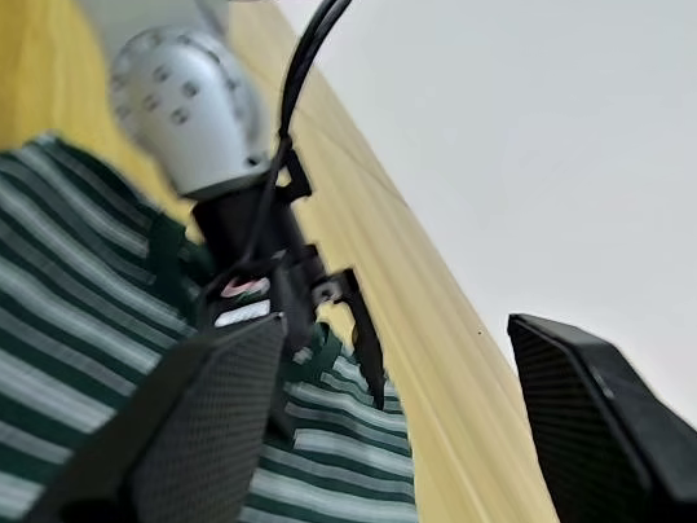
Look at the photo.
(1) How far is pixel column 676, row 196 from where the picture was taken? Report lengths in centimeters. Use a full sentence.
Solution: The z-distance from the camera to pixel column 676, row 196 is 58.0 cm.
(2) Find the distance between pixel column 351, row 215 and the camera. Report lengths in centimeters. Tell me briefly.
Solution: The depth at pixel column 351, row 215 is 62.1 cm.
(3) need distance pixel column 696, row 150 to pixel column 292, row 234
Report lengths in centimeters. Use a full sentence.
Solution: In the real scene, pixel column 696, row 150 and pixel column 292, row 234 are separated by 66.4 cm, point to point.
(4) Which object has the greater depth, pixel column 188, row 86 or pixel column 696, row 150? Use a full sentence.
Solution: As for pixel column 188, row 86 and pixel column 696, row 150, the farther away is pixel column 696, row 150.
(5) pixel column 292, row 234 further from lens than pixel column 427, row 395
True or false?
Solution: false
